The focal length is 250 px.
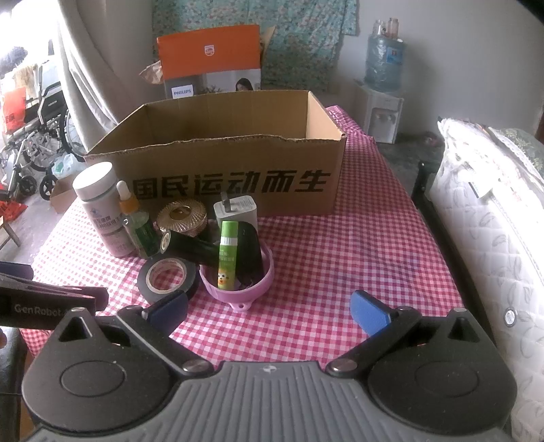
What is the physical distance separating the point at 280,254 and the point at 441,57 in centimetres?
200.3

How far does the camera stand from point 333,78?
143.7cm

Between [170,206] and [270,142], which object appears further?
[170,206]

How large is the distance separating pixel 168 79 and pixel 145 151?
0.90m

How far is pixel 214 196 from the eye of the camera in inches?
11.20

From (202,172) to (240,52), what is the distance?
88.5 centimetres

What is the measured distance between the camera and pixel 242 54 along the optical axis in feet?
2.78

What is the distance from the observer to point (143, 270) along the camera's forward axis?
23.7cm

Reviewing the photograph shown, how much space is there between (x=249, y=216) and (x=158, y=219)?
97 millimetres

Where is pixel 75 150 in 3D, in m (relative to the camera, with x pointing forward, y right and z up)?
(1.199, -1.238, 0.518)

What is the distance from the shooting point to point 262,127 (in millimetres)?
428

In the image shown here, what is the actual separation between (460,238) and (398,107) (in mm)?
1212

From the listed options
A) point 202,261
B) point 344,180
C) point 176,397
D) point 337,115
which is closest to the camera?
point 176,397

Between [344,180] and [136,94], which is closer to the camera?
[344,180]

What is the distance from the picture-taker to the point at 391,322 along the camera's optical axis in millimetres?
76

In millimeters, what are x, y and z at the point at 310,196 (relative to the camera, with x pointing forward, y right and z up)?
(291, 47, 41)

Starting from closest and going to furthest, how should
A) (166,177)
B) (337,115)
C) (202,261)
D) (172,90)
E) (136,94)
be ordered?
(202,261) → (166,177) → (337,115) → (172,90) → (136,94)

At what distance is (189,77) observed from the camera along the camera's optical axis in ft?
2.92

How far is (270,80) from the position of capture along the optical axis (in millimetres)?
1468

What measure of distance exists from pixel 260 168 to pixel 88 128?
1.32 meters

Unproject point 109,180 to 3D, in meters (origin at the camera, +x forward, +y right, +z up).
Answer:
(0.214, -0.161, 0.051)

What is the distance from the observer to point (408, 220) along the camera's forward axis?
0.30 m

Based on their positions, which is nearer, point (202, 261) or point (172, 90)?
point (202, 261)
